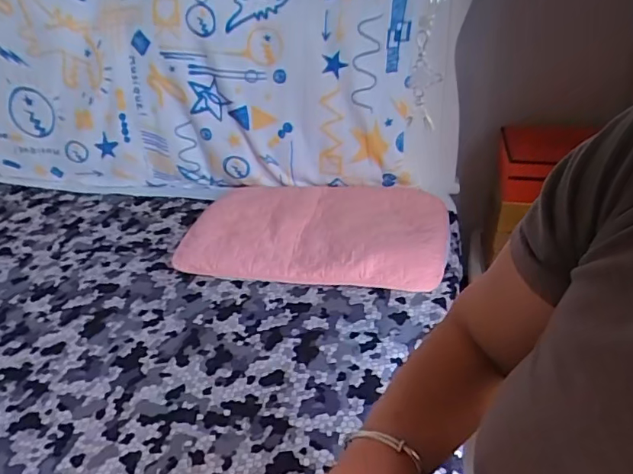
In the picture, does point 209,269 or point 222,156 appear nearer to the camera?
point 209,269

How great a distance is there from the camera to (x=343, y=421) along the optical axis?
0.86 metres

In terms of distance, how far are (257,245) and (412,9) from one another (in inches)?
31.01

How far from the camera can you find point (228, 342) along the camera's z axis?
1.06 meters

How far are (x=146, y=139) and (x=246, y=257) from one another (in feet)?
2.67

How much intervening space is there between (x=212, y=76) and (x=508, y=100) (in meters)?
0.98

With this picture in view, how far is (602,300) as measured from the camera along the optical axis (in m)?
0.22

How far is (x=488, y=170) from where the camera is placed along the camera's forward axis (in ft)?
5.47

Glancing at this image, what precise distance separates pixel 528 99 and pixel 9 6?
203.3cm

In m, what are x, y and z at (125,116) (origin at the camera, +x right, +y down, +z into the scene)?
(-0.708, -0.448, 1.837)

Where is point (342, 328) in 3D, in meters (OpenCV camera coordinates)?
(0.055, 0.198, 1.065)

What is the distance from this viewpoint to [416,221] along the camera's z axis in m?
1.40

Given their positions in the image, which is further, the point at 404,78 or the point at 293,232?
the point at 404,78

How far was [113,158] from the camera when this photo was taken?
1907 millimetres

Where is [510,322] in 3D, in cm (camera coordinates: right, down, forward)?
(14.5, 6.4, 37.0)

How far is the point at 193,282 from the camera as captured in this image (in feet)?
4.14

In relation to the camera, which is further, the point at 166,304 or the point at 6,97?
the point at 6,97

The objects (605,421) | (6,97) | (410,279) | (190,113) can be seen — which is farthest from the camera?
(6,97)

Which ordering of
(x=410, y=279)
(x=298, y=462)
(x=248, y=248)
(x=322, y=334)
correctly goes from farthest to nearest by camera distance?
1. (x=248, y=248)
2. (x=410, y=279)
3. (x=322, y=334)
4. (x=298, y=462)

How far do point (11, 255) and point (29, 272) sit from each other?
0.554ft

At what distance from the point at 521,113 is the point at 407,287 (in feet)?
2.82

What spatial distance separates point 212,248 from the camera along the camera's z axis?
132.5 centimetres

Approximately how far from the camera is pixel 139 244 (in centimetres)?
151.2
